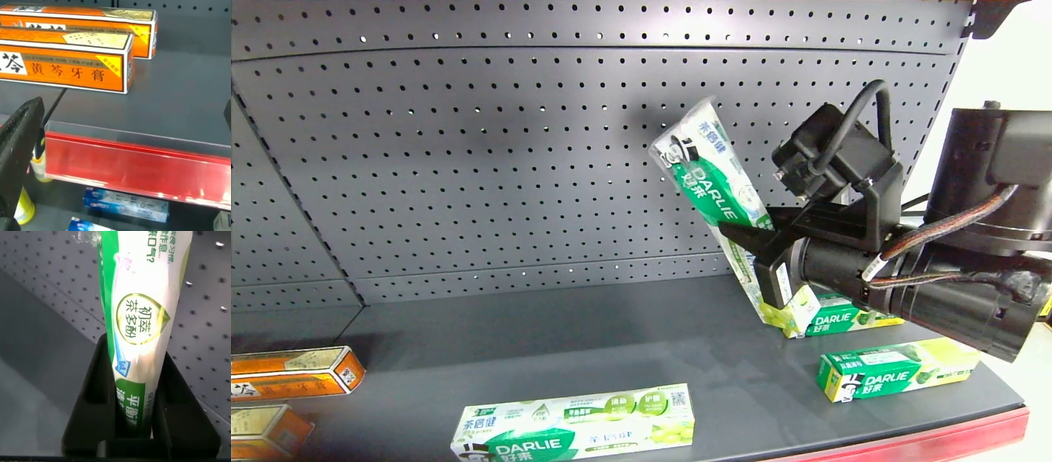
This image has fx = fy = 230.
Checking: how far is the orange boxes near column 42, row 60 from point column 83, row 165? 112 mm
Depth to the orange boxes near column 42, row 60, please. 232 mm
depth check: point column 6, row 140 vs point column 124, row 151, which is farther point column 124, row 151
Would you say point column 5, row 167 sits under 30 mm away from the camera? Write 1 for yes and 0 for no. 0
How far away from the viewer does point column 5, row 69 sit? 247 mm
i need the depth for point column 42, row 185 620 mm
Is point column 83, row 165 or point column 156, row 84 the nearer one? point column 83, row 165
